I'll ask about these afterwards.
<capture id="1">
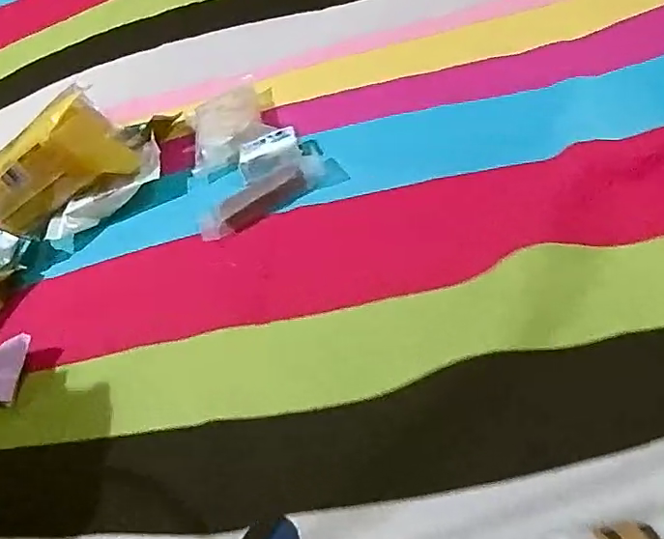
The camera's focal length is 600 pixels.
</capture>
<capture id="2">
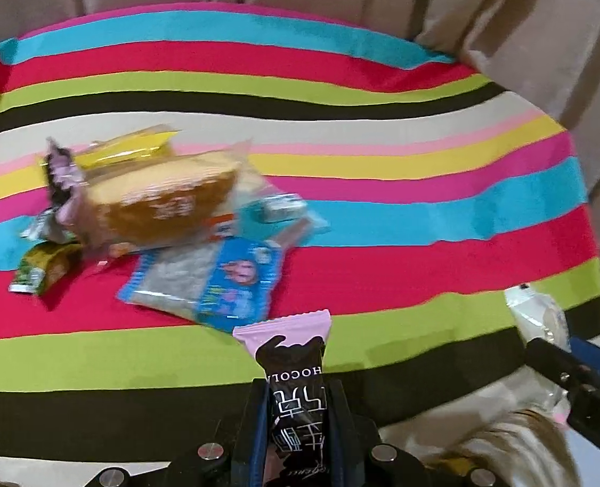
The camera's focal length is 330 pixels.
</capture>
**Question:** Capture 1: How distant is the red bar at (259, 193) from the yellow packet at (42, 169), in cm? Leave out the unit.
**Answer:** 13.8

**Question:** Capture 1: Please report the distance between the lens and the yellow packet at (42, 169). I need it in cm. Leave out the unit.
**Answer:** 31.1

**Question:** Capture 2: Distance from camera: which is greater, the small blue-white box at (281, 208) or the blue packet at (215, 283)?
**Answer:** small blue-white box

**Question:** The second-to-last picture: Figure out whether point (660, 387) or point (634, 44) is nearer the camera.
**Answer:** point (660, 387)

